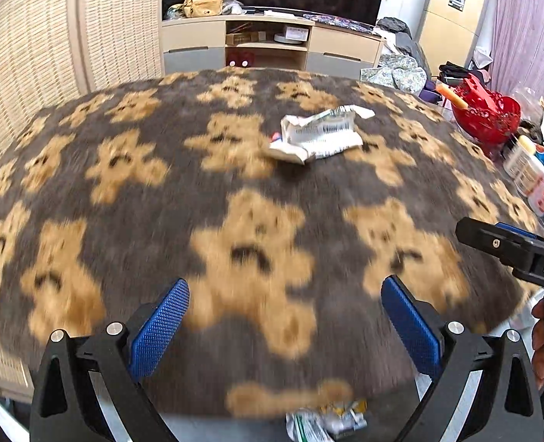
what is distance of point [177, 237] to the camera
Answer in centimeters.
about 17.8 cm
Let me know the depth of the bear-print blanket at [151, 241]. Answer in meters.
about 0.173 m
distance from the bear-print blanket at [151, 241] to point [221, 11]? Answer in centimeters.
about 152.9 cm
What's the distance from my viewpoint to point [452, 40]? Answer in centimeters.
about 97.5 cm
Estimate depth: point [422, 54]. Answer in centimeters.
about 121.1 cm
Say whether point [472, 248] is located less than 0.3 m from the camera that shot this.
yes
